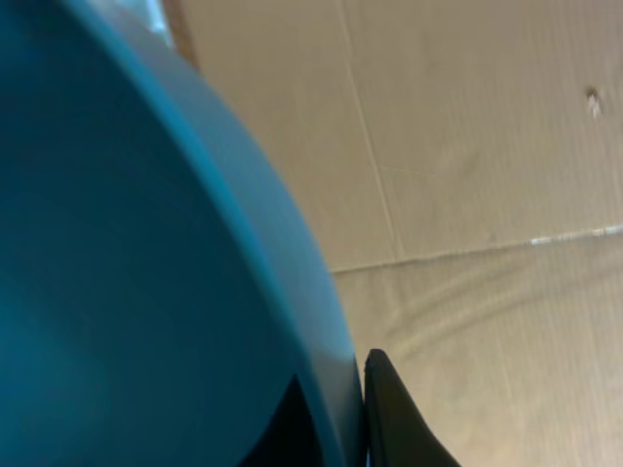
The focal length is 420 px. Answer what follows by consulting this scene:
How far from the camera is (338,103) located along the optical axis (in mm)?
419

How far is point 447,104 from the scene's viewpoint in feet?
1.215

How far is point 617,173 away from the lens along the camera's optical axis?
1.047ft

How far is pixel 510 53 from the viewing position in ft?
1.103

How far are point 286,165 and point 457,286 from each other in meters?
0.220

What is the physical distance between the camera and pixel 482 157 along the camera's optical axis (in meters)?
0.367

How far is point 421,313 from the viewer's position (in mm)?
433

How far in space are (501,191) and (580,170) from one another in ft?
0.214

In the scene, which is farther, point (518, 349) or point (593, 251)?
point (518, 349)

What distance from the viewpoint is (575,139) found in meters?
0.327

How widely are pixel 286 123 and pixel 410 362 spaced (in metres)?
0.291

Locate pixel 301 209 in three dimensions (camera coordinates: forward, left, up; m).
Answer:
(0.467, 0.010, 0.026)

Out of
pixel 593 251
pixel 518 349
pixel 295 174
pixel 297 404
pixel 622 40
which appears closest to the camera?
pixel 297 404

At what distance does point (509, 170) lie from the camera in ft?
1.176

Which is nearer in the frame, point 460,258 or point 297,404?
point 297,404

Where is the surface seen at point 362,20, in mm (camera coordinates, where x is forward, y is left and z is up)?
(389, -48, 200)

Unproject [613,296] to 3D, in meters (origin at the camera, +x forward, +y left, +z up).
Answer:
(0.343, -0.263, -0.055)

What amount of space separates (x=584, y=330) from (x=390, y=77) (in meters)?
0.294

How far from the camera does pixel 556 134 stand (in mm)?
333

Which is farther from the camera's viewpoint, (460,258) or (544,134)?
(460,258)

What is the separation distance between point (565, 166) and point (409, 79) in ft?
0.514

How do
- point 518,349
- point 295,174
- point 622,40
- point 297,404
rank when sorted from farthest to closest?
point 295,174 > point 518,349 > point 622,40 > point 297,404

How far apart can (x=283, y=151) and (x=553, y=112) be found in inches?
10.40
